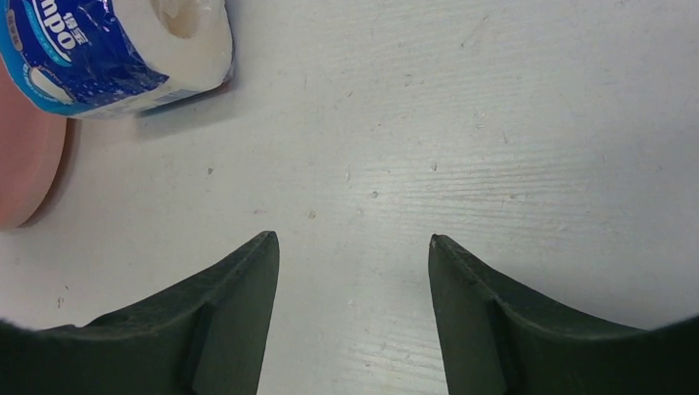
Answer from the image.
### Give an estimate of the distance between point (59, 161) and point (476, 190). (Unit: cm) Just the number.
38.1

### How far apart are point (252, 2) and point (571, 296) in real space, point to point, in cm? Just the number.
27.9

### Range to point (59, 161), in cm? Just the number.
39.7

### Camera distance of point (476, 190), in cm? Just the number.
21.7

### Tell me which of point (53, 241) and point (629, 25) is more distant from the lens.
point (53, 241)

